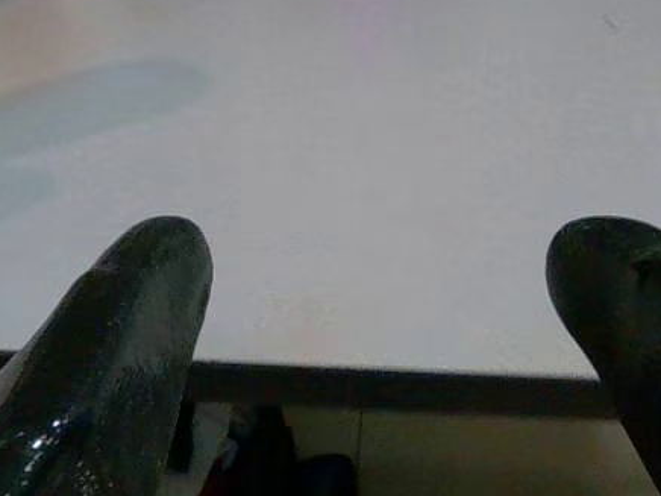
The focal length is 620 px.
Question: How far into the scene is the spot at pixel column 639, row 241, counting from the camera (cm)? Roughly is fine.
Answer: about 8 cm

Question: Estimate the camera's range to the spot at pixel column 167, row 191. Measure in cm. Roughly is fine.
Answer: about 24 cm

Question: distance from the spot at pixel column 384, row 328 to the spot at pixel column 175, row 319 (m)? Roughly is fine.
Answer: about 0.10 m

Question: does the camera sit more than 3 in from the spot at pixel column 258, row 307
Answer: yes

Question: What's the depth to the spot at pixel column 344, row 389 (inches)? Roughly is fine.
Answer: about 7 in

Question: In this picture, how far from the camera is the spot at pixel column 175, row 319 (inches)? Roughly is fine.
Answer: about 3 in

